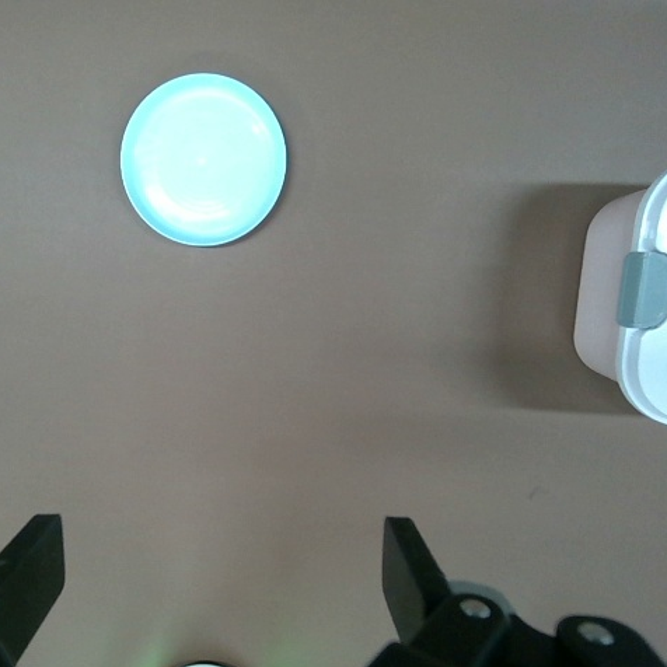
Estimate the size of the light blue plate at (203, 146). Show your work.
Actual span ≈ 18.3 cm
Opposite edges: (194, 243), (213, 75)
Apparent span = sqrt((213 - 194)^2 + (243 - 75)^2) = 169 px
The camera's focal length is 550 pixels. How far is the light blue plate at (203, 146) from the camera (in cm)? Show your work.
Distance = focal length * actual span / apparent span = 550 * 18.3 / 169 = 59.6 cm
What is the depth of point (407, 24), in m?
0.581
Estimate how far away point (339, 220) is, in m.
0.615
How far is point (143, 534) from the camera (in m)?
0.685
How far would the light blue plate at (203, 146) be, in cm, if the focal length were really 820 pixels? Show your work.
Distance = focal length * actual span / apparent span = 820 * 18.3 / 169 = 88.8 cm
